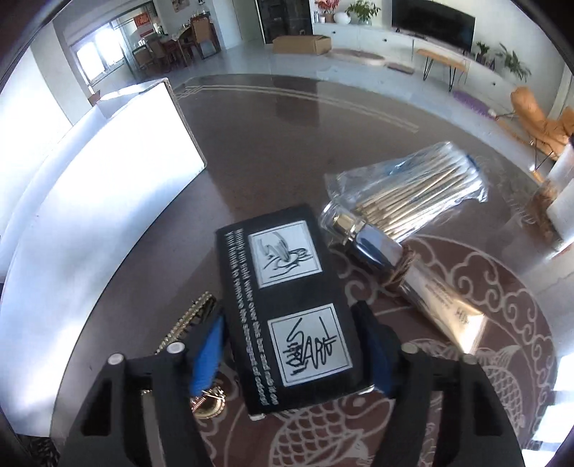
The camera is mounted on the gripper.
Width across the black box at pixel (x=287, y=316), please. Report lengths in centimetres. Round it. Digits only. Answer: 5
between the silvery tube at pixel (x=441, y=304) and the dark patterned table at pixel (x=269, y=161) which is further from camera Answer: dark patterned table
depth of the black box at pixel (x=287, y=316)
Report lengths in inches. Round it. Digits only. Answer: 3
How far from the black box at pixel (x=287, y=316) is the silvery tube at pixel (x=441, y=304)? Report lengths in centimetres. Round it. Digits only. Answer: 8
